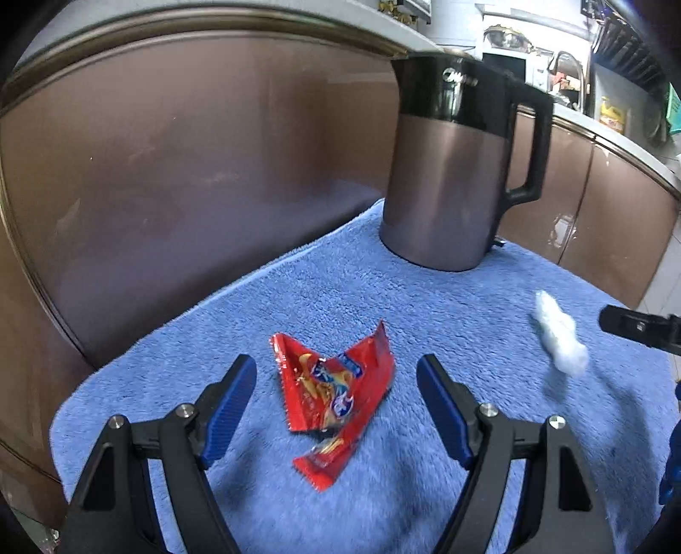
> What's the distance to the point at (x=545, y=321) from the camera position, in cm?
Roughly 18.9 centimeters.
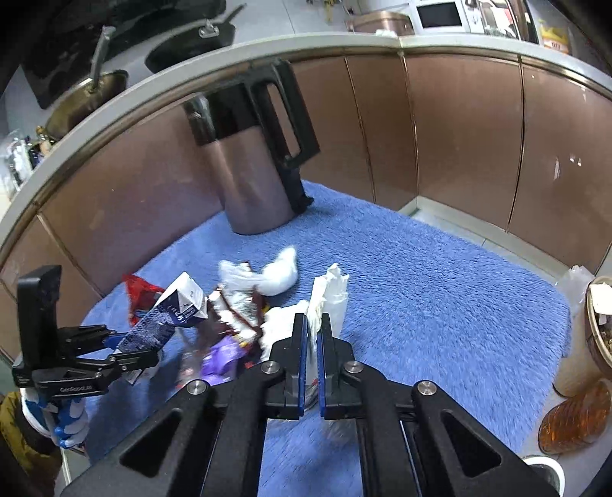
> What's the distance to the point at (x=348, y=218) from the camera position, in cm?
Roughly 33.6 centimeters.
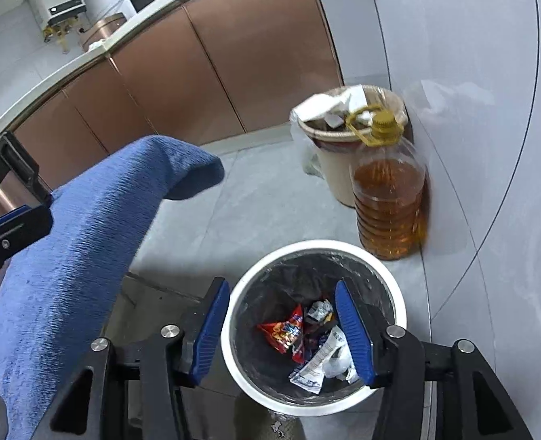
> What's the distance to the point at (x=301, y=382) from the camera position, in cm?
Roughly 33.1 centimeters.
